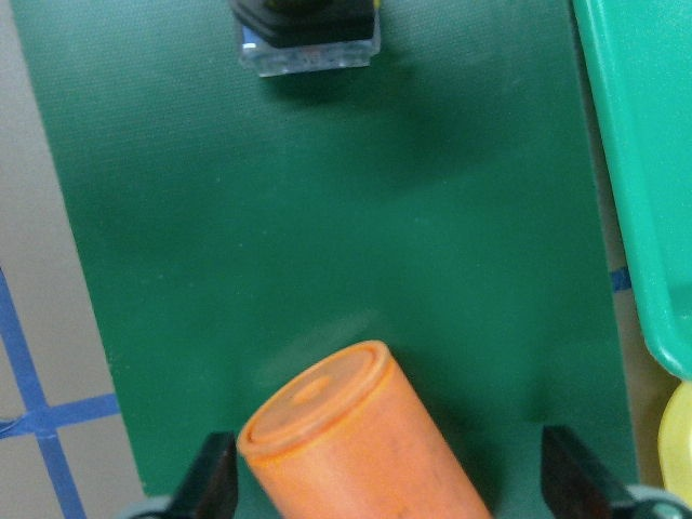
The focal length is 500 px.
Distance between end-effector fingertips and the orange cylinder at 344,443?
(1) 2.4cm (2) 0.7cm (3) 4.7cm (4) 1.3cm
3
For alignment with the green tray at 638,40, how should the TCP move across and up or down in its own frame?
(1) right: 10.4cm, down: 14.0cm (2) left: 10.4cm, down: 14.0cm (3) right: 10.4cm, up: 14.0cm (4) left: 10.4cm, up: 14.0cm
3
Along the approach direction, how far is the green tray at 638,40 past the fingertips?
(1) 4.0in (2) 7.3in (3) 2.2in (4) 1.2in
3
